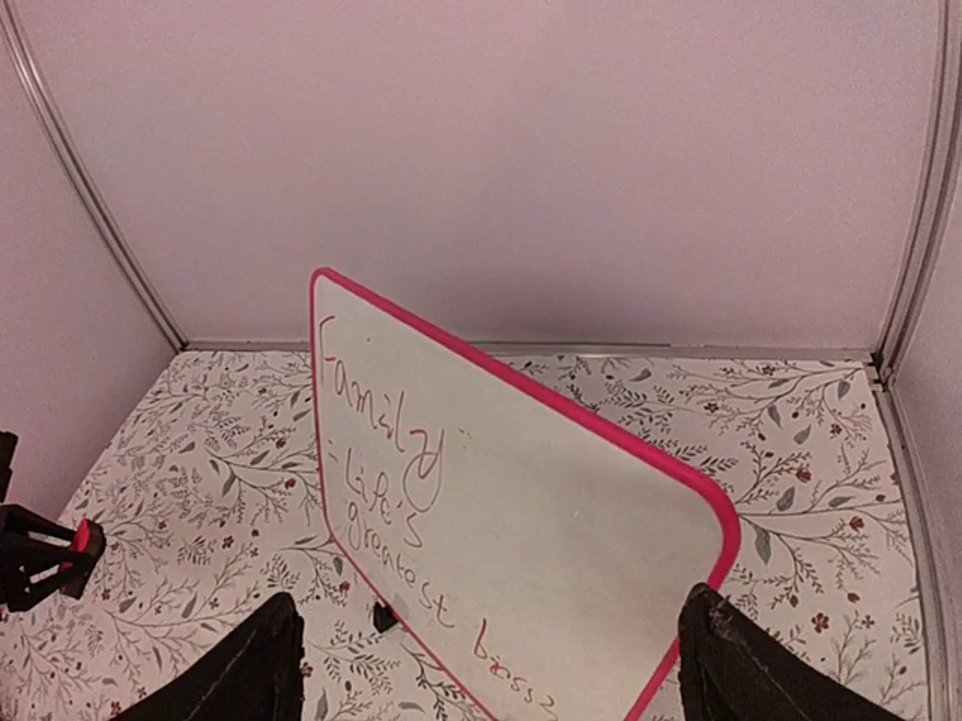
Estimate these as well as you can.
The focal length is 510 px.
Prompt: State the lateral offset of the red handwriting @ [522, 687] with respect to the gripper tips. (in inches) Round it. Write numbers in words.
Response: right: one inch

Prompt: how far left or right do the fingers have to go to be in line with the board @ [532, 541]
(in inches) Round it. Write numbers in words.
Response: right: one inch

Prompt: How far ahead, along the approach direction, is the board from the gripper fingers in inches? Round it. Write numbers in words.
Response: five inches

